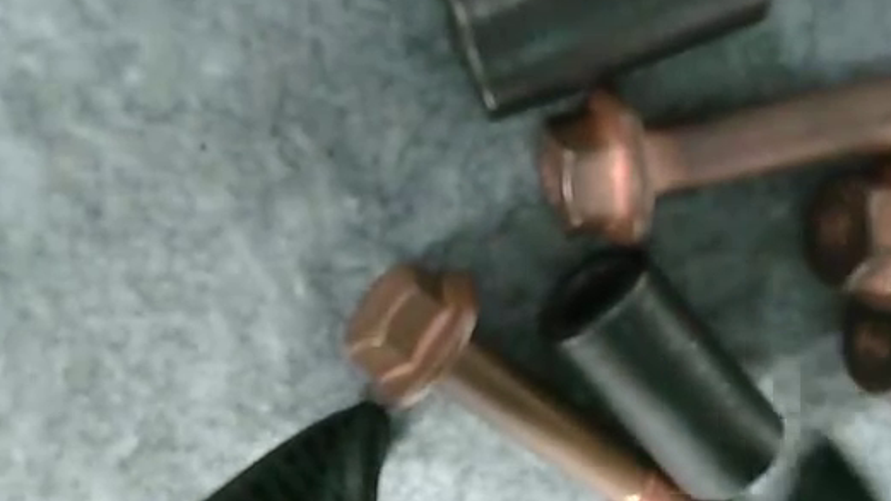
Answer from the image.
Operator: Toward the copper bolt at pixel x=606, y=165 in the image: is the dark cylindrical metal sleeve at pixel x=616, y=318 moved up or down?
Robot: up
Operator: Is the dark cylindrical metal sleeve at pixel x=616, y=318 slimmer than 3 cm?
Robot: yes
